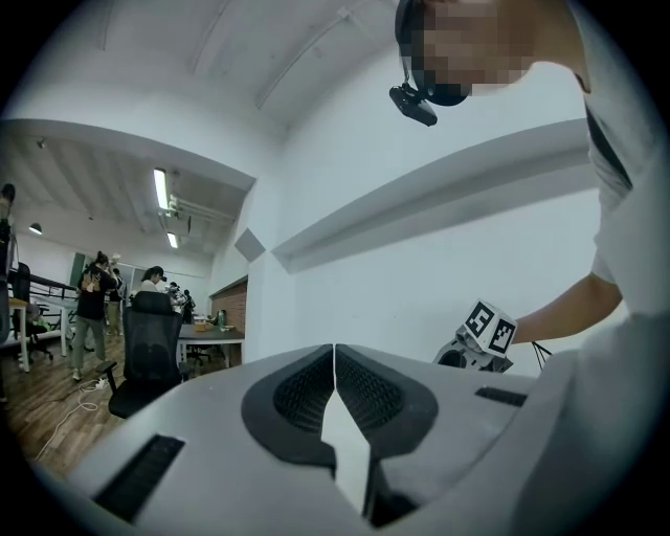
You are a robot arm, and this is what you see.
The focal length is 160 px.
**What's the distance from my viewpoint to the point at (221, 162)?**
0.957 m

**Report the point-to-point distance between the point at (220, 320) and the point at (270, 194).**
2.182 m

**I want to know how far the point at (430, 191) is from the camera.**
0.507 m

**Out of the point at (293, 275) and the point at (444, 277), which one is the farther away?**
The point at (293, 275)

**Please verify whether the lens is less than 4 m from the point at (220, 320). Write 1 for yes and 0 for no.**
1

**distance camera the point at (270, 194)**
1.144 m

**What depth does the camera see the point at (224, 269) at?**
2.749 m

